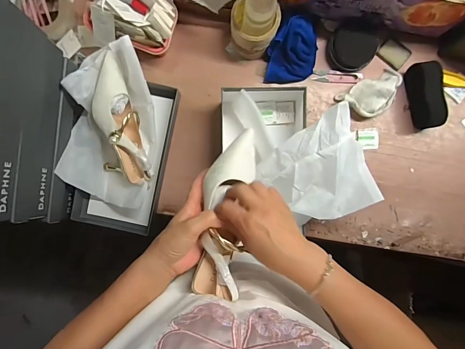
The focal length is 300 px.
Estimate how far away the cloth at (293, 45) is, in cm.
60.0
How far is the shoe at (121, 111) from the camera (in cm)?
59.8
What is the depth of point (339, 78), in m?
0.629
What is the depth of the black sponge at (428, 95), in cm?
61.1
